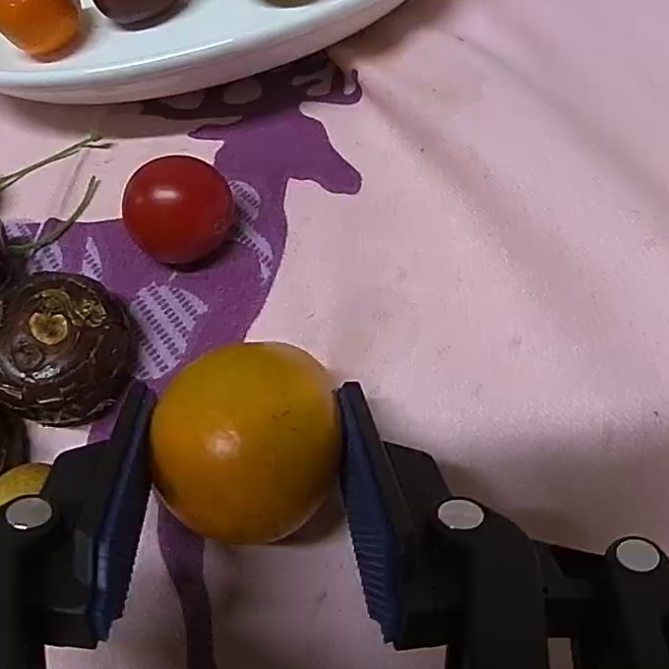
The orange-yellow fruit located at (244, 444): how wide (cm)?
3.4
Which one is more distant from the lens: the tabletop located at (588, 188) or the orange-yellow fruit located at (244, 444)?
tabletop
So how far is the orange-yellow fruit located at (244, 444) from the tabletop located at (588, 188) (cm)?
10.8
